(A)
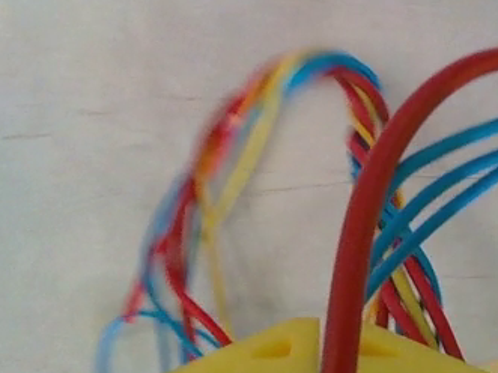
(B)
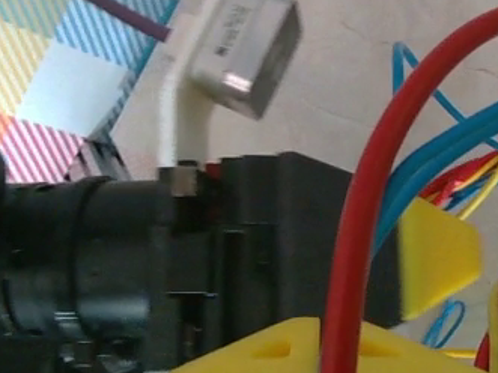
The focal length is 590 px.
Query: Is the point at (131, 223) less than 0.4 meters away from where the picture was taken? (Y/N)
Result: Y
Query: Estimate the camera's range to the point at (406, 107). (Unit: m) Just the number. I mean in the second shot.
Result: 0.068
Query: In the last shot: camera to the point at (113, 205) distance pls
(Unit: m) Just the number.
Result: 0.189
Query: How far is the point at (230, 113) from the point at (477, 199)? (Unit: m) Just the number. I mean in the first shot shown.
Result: 0.087
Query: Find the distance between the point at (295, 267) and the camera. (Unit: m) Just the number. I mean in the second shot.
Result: 0.159
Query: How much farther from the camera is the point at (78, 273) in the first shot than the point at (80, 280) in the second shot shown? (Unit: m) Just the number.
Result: 0.051
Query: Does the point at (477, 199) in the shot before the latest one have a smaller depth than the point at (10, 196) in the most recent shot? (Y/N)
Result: Y
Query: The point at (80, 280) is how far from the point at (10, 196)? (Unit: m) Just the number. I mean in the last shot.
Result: 0.038
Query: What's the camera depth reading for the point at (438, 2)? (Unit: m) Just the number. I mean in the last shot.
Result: 0.305
